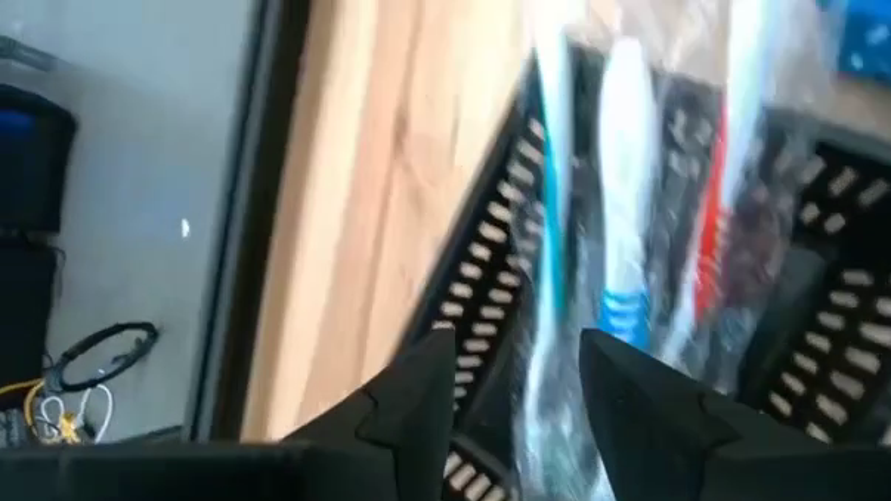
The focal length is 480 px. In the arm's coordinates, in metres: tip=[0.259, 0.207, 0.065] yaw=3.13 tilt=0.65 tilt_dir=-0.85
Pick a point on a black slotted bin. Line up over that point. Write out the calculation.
Black slotted bin: at (856, 340)
Spot straight below the gripper: (561, 348)
Gap right in the picture ≈ 0.073 m
Gap up in the picture ≈ 0.003 m
Picture right, in the arm's axes = (cos(yaw), sin(yaw)) = (cos(3.13), sin(3.13)) = (-1.000, 0.012)
Picture up, in the arm's axes = (-sin(yaw), cos(yaw)) = (-0.012, -1.000)
Move = gap right · picture right + gap up · picture up = 0.073 · (-1.000, 0.012) + 0.003 · (-0.012, -1.000) = (-0.073, -0.002) m
Target = tip + move = (0.259, 0.207) + (-0.073, -0.002) = (0.186, 0.205) m
Distance to move = √((-0.073)² + (-0.002)²) = 0.073 m
Lined up already (within 0.02 m)? 0.073 ≥ 0.02, so no
